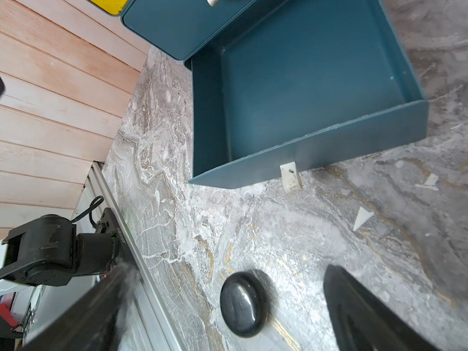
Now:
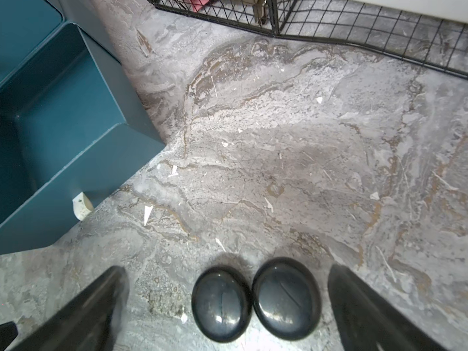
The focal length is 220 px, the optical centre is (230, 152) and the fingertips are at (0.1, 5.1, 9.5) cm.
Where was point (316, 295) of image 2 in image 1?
out of view
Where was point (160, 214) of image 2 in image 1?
[385, 230]
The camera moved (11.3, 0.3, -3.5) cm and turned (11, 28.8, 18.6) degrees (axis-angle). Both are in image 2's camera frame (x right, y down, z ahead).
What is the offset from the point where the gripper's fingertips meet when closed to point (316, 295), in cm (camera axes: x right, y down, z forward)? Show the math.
In image 1: out of view, so can't triangulate
Depth by eye ≈ 15.3 cm
Right of the camera ≈ 6.1 cm
Down from the camera ≈ 9.4 cm
From the fingertips = (right, down, depth) - fingertips = (6.1, 9.4, 15.3) - (0.1, 5.1, 9.5) = (6.0, 4.3, 5.8) cm
If I closed now, would that point be between the fingertips? no
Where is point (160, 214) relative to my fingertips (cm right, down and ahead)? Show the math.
In image 1: (385, 230)
Lens distortion: small
Corrected for the turn = (385, 230) rotated by (-11, -28.8, -18.6) degrees = (280, 228)
Parallax in x = 280 - 160 = 120 px
Pixels from centre = 280 - 230 = 50 px
Depth = (focal length · move right - pixels from centre · move ahead) / parallax = (220 · 11.3 - 50 · (-3.5)) / 120 = (2486 - (-175)) / 120 = 2661 / 120 = 22.2 cm
Right of the camera ≈ -7.0 cm
Down from the camera ≈ 5.8 cm
From the fingertips = (right, down, depth) - fingertips = (-7.0, 5.8, 22.2) - (0.1, 5.1, 9.5) = (-7.1, 0.7, 12.7) cm
If I closed now, would that point be between the fingertips? no
